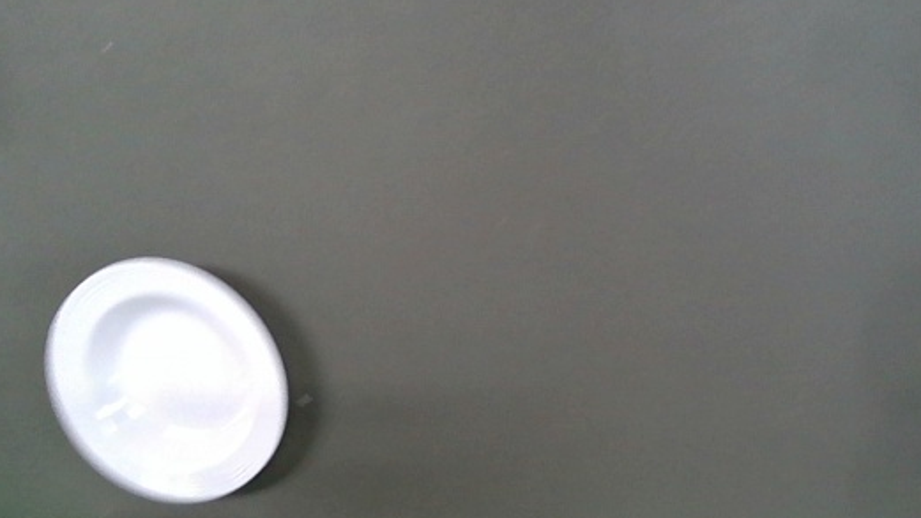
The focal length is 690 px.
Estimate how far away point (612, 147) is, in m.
0.521
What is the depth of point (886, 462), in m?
0.551
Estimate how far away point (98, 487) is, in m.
0.671
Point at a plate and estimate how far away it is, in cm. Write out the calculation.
Position in the image: (163, 366)
Edges: (75, 290), (258, 472)
Size in pixels = sqrt((258 - 75)^2 + (472 - 290)^2) = 258 px
True size: about 22.2 cm
Distance = focal length * true size / size in pixels = 690 * 22.2 / 258 = 59.4 cm
